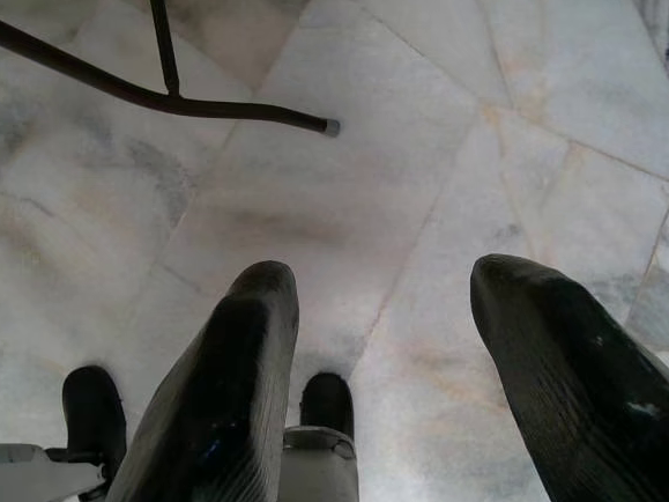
Query: What depth would a depth sensor at the camera report for the pale marble floor tiles at 428,141? Tell me briefly.
Result: Roughly 70.3 centimeters.
Query: distance from camera to the point at 165,337? Answer in a sentence.
Result: I'd say 65.8 centimeters.
Query: Which of the point at 600,4 and the point at 471,453 is the camera farther from? Tell me briefly.
Result: The point at 600,4, by depth.
Query: How far would I have to move to get from the point at 60,340 to the pale marble floor tiles at 428,141 in a straight line? Tell me briefly.
Result: Approximately 60.4 centimeters.
Query: What's the range from the camera to the point at 60,340? Answer in a sentence.
Result: Its depth is about 65.9 centimeters.
